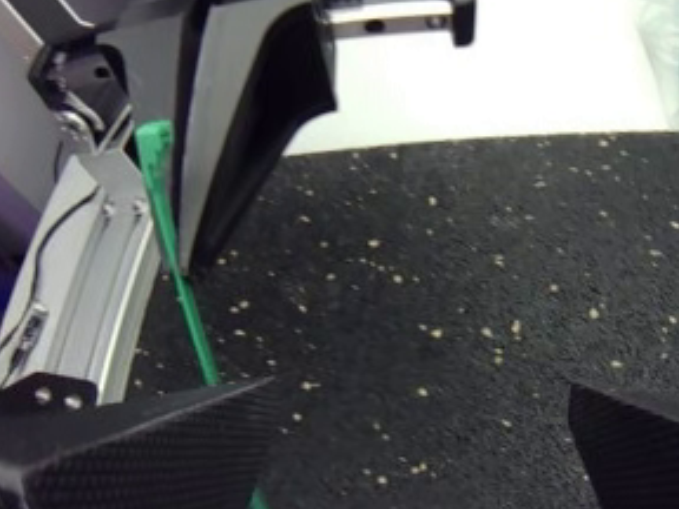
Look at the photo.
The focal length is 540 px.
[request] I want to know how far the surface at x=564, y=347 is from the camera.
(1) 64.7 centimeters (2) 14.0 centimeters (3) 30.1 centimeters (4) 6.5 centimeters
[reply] 3
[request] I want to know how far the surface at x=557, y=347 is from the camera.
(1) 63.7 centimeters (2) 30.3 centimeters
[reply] 2
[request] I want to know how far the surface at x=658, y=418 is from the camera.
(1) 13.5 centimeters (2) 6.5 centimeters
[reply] 2
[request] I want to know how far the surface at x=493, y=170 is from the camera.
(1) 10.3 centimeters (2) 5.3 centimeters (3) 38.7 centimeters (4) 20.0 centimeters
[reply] 3
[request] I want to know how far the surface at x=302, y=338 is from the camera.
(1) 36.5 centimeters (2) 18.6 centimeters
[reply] 1
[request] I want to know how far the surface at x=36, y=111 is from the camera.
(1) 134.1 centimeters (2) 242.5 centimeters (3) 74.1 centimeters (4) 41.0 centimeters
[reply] 1
